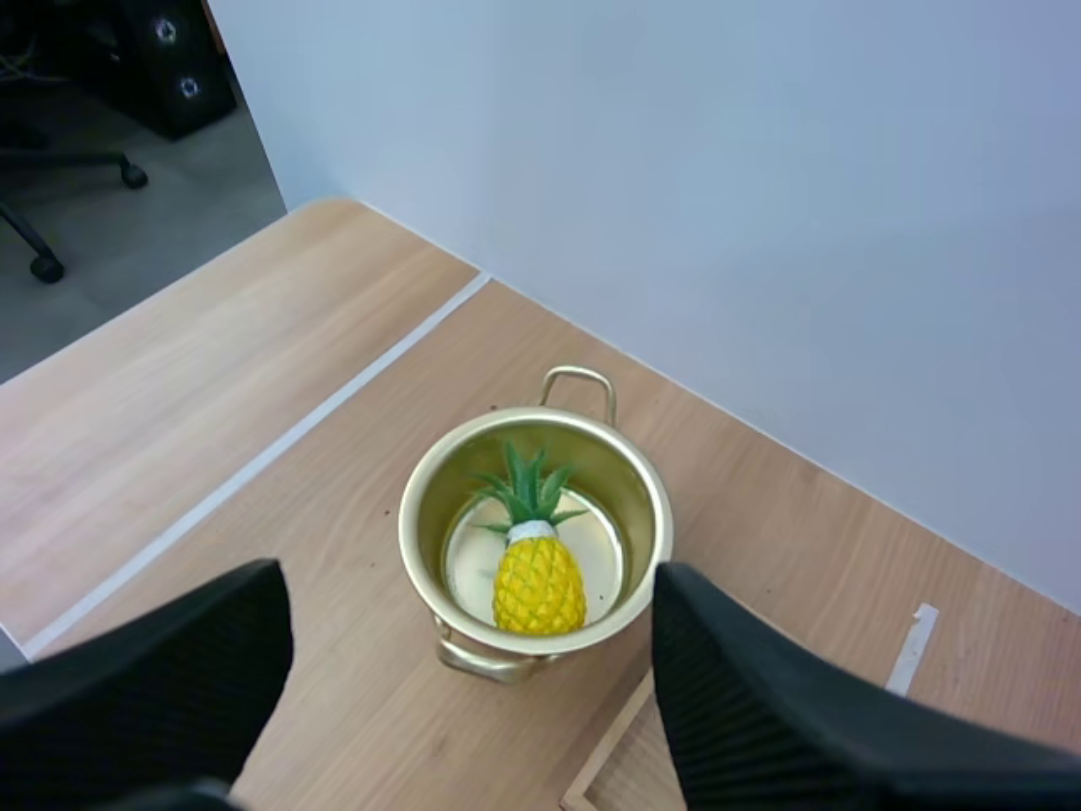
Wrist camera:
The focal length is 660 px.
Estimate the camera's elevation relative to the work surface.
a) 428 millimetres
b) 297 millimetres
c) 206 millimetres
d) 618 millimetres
a)
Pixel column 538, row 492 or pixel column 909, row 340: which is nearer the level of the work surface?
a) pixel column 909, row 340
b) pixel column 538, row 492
b)
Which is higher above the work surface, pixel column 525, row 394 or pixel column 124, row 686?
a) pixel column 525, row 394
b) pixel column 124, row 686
b)
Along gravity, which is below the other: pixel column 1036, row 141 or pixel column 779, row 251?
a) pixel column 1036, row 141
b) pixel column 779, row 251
b)
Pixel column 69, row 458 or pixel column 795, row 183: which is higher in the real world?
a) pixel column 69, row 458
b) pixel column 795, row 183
b)
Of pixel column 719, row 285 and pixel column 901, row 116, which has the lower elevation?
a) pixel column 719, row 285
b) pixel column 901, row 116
a)
